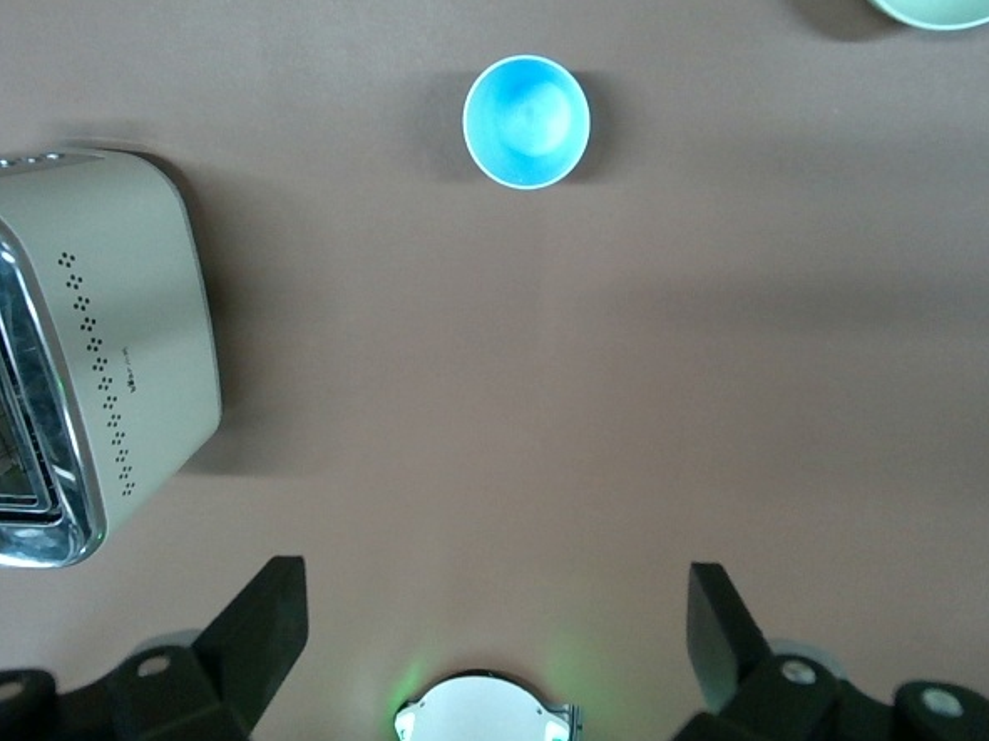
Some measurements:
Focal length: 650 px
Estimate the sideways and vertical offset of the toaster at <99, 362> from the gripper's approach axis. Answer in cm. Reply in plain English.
Shift 26.1 cm left and 3.5 cm up.
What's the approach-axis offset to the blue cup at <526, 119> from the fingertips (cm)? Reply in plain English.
32.0 cm from the fingertips.
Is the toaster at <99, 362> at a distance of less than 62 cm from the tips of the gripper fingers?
yep
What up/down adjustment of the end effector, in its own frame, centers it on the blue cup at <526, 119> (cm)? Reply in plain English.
20.2 cm up.
